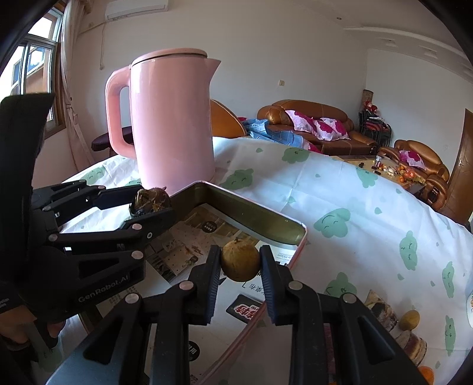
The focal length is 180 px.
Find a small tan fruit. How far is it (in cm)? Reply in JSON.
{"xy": [241, 261], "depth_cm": 10.4}
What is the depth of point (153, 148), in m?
0.235
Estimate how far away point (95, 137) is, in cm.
160.5
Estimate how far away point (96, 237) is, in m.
0.082
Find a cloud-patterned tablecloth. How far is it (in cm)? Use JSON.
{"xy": [340, 184], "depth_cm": 25.9}
